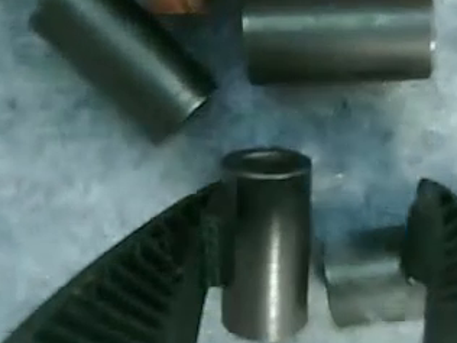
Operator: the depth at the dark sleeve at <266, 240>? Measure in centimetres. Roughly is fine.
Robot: Approximately 11 cm
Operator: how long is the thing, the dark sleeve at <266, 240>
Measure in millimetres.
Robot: Approximately 36 mm
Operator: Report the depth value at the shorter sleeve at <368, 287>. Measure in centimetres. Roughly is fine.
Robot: Approximately 13 cm
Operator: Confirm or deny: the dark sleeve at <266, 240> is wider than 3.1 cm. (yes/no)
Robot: No
